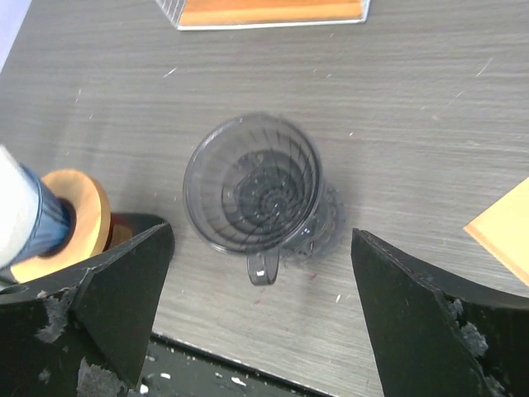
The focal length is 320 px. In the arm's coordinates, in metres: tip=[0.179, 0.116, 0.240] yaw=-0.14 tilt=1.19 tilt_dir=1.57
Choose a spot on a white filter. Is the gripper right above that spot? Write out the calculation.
White filter: at (19, 198)
Going straight down, the gripper lands at: (332, 271)
Gap right in the image ≈ -0.195 m
Gap up in the image ≈ 0.040 m
Image right, in the arm's axes = (cos(yaw), sin(yaw)) = (cos(-0.14), sin(-0.14)) = (0.990, -0.140)
Image up, in the arm's axes = (-sin(yaw), cos(yaw)) = (0.140, 0.990)
Move = gap right · image right + gap up · image up = -0.195 · (0.990, -0.140) + 0.040 · (0.140, 0.990) = (-0.187, 0.067) m
New position = tip + move = (0.179, 0.116) + (-0.187, 0.067) = (-0.008, 0.183) m
Length of the move = √((-0.187)² + 0.067²) = 0.199 m
Lined up (within 0.02 m)? 0.199 ≥ 0.02, so no
